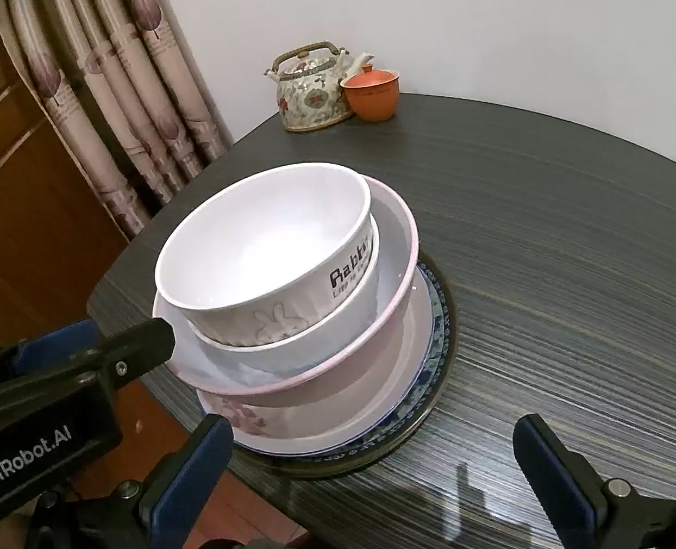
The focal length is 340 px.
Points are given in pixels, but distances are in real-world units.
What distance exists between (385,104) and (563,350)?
0.41 meters

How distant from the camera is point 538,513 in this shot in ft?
0.43

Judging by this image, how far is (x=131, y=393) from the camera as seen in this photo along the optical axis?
90.8 centimetres

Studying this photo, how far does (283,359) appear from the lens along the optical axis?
0.429 feet

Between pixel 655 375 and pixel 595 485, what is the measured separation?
19.7 centimetres

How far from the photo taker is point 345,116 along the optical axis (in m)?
0.50

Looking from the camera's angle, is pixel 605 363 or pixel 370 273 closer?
pixel 370 273

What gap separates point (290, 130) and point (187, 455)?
0.54 metres

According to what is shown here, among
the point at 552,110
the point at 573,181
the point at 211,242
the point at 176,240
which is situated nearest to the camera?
the point at 176,240

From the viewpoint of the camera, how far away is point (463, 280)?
25.2 cm

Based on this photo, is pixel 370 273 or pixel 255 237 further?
pixel 255 237

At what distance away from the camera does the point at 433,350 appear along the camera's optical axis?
0.662ft

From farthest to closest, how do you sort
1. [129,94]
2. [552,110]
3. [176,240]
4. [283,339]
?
[129,94], [552,110], [176,240], [283,339]

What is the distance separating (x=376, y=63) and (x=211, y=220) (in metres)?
0.51

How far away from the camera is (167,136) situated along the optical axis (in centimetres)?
78.0

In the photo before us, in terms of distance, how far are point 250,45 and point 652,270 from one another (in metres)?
0.82

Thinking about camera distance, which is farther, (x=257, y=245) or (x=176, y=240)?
(x=257, y=245)

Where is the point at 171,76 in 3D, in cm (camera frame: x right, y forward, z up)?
(-45.5, 71.2, 54.3)

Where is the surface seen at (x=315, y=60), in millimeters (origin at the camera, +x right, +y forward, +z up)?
(-43, 455, 340)

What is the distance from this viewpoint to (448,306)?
0.715 ft

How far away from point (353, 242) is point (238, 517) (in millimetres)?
843

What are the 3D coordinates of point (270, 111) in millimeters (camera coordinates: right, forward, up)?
(-171, 752, 405)

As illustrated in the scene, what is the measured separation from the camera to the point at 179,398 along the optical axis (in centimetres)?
24.9
